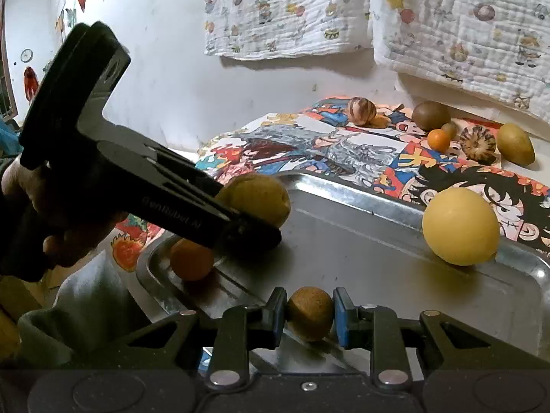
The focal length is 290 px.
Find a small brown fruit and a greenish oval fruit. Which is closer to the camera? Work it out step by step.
Small brown fruit: at (309, 313), depth ≈ 13.2 cm
Greenish oval fruit: at (514, 143), depth ≈ 32.6 cm
Depths: 13.2 < 32.6
Closer to the camera: small brown fruit
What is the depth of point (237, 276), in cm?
20.5
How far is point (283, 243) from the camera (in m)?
0.234
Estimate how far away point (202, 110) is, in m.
0.889
